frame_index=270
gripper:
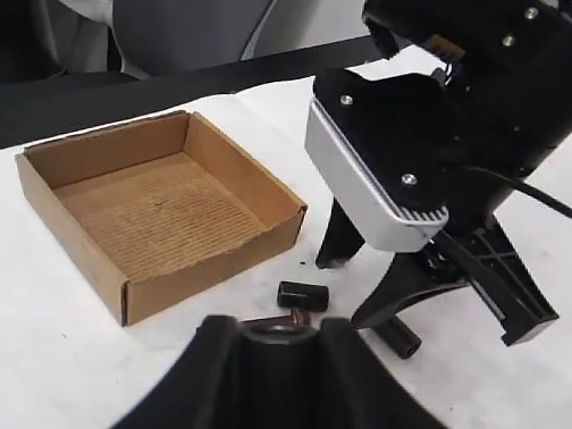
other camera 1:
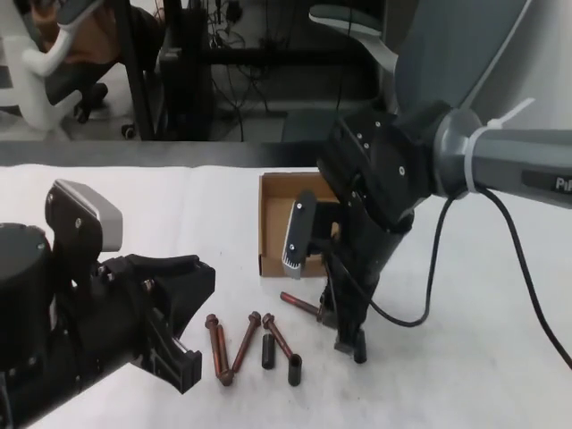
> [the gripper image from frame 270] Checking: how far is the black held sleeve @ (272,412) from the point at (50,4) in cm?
Best guess: 191.6 cm.
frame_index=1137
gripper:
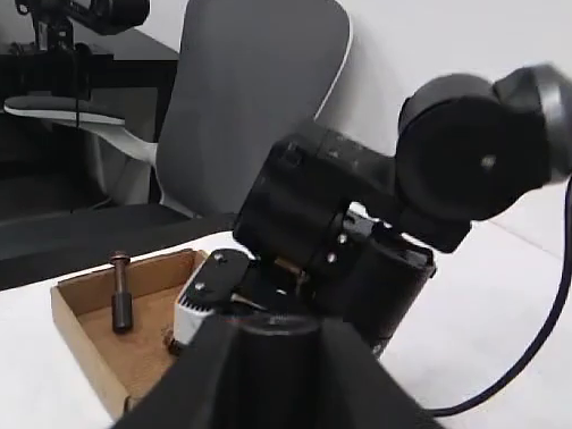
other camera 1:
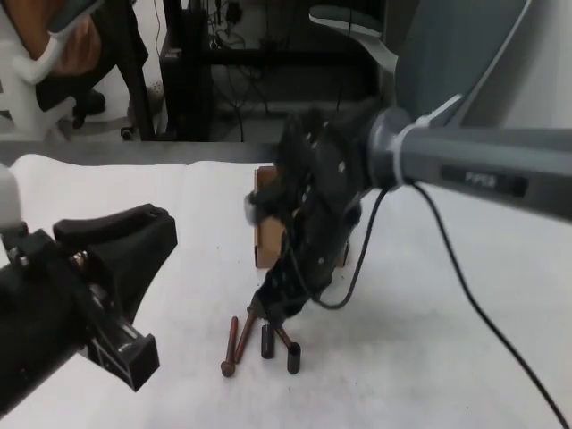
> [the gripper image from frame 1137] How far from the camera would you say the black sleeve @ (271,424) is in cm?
The depth is 10.1 cm.
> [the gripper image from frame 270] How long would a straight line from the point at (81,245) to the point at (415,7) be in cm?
Straight line: 24.8 cm.
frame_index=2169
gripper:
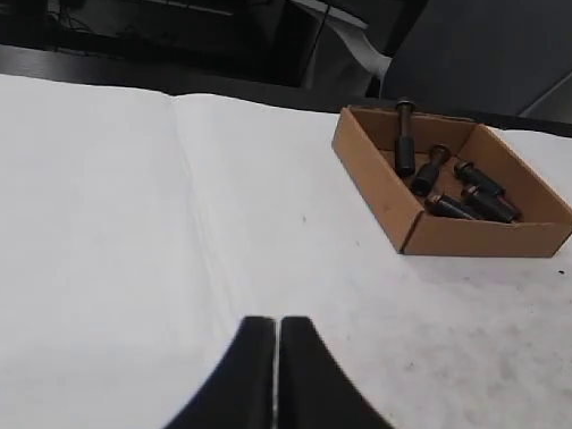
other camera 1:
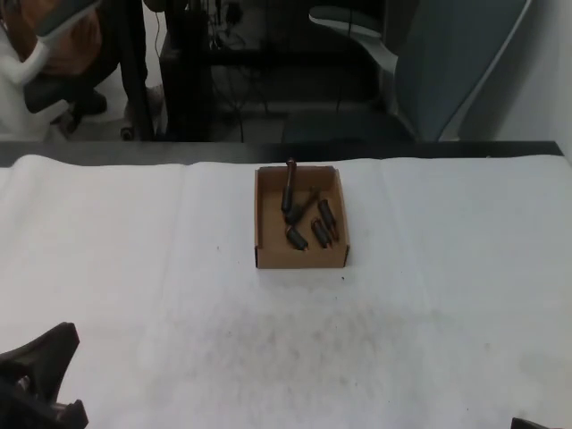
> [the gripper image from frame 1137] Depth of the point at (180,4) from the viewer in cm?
Close to 143.4 cm.
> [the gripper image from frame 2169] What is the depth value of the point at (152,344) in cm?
Its depth is about 28.1 cm.
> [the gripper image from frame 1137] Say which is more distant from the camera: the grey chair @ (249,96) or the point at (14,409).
The grey chair @ (249,96) is farther.
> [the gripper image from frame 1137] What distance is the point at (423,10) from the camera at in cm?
I'd say 88.7 cm.
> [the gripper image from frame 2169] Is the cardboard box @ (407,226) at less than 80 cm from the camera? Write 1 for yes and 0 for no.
1
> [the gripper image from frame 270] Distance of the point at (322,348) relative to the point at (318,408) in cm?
About 1.4 cm.
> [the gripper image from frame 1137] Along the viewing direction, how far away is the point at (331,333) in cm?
The camera is 10.7 cm from the point at (331,333).
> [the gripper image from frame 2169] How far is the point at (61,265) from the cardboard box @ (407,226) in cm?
Looks like 22.9 cm.
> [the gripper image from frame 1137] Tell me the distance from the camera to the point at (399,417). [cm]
I'd say 7.9 cm.
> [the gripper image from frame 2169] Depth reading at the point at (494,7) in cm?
I'd estimate 105.2 cm.
